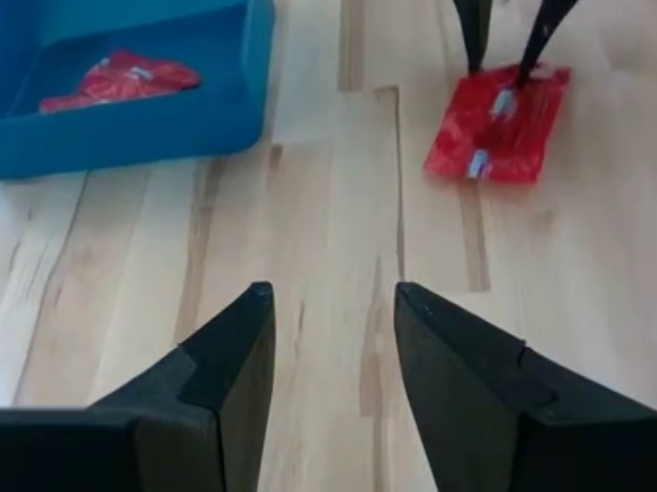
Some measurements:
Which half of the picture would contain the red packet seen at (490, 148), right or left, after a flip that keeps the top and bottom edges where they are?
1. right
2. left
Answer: 2
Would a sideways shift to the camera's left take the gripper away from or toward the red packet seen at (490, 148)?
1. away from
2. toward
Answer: 1
